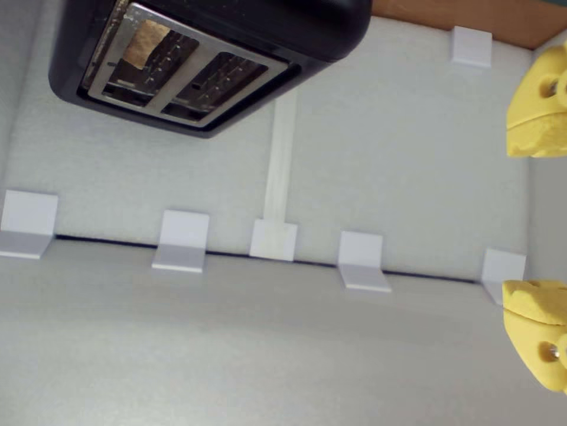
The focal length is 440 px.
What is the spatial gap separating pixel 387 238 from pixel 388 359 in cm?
21.4

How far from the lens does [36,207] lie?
1.971ft

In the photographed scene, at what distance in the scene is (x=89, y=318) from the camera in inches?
20.30

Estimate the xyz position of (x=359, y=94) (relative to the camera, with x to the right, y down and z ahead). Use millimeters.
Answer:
(132, -205, 776)

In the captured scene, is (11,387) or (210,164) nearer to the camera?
(11,387)

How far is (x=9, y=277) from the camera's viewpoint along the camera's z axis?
53.3 centimetres

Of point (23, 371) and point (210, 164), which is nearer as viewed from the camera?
point (23, 371)

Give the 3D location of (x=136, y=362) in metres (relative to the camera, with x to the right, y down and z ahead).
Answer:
(-0.164, 0.167, 0.488)

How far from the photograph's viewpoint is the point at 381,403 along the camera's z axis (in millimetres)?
545

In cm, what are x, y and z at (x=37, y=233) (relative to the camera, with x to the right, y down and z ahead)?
(-33.4, 2.8, 59.5)

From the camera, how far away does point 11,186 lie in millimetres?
600

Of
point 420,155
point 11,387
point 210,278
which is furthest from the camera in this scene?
point 420,155

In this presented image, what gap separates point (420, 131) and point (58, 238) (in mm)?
601

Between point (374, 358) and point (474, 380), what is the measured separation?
0.141 metres

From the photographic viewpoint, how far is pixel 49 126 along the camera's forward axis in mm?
624

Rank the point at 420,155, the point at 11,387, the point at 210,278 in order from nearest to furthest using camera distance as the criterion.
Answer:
the point at 11,387 → the point at 210,278 → the point at 420,155

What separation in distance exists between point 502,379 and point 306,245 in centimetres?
32.6

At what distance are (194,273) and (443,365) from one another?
356mm

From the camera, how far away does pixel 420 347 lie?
1.989 ft

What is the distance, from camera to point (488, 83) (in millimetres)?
807

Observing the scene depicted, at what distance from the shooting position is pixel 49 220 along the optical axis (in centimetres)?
60.3

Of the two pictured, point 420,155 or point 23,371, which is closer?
point 23,371

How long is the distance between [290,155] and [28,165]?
0.381 metres
